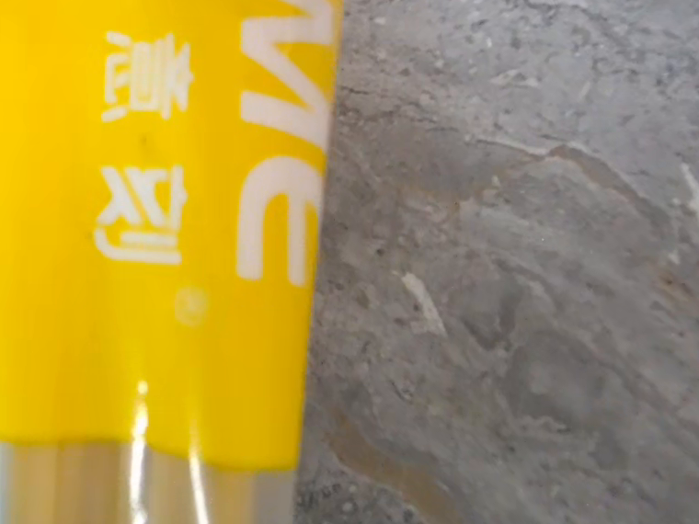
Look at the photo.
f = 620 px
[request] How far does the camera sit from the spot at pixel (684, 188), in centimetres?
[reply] about 15.6 centimetres
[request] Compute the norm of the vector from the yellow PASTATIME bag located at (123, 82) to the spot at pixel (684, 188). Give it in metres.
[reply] about 0.124 metres
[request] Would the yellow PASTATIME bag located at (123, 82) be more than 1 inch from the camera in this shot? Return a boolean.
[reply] true
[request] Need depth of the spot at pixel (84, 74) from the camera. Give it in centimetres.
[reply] about 6.7 centimetres
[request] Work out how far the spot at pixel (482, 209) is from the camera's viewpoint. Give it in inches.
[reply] about 5.8 inches
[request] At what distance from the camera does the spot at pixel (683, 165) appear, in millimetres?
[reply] about 156 millimetres
